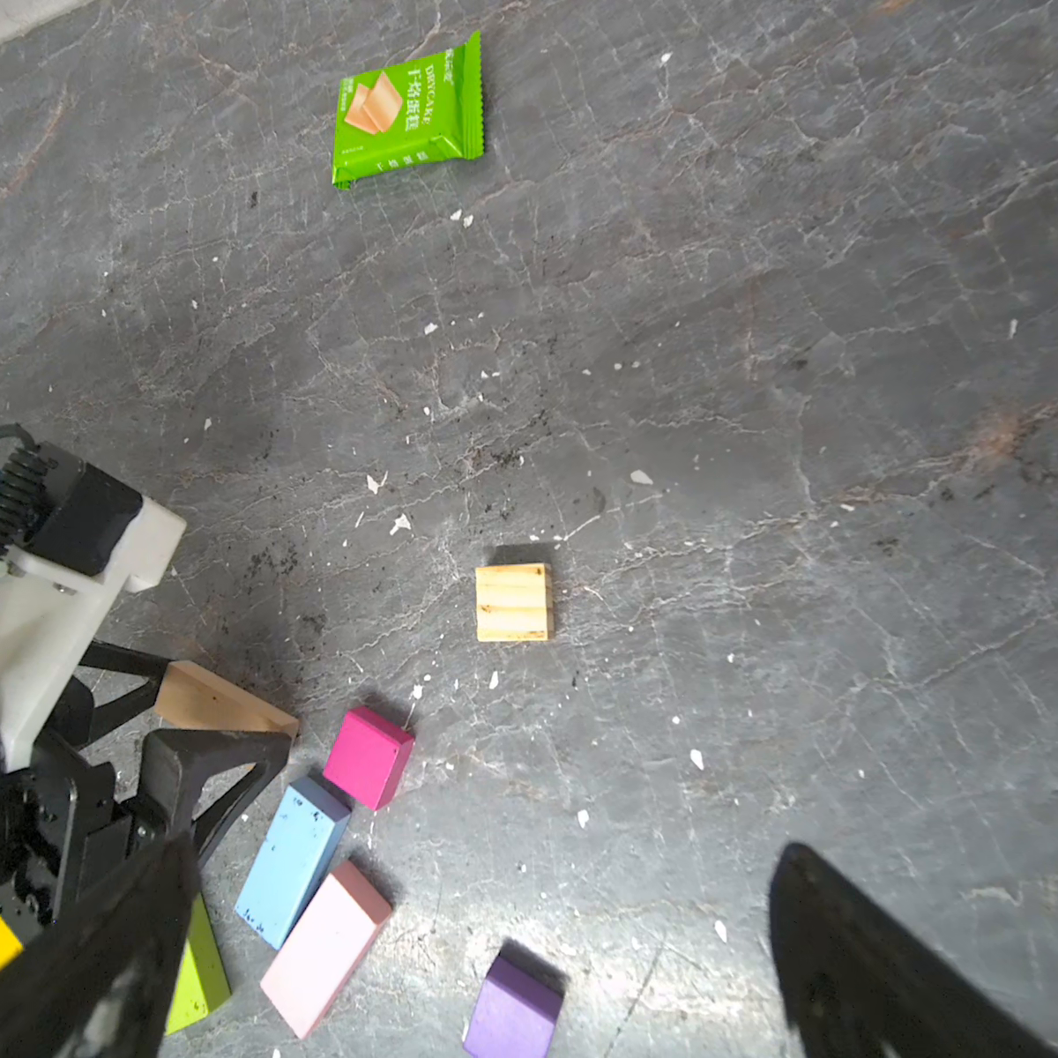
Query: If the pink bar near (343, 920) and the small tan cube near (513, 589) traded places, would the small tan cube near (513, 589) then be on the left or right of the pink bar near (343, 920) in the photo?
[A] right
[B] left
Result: B
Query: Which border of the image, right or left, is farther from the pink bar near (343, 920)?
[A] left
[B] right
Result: B
